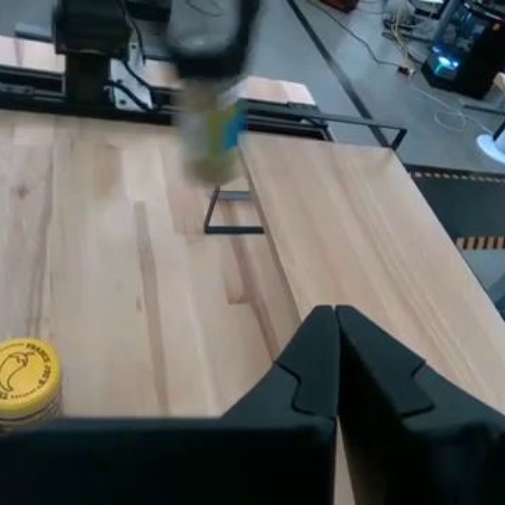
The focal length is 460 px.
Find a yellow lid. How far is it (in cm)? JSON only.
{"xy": [17, 376], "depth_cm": 28.5}
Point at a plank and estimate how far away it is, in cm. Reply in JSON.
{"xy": [366, 253], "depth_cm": 40.8}
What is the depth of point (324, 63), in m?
3.00
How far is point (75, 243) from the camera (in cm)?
49.6
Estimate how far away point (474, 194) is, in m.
2.52
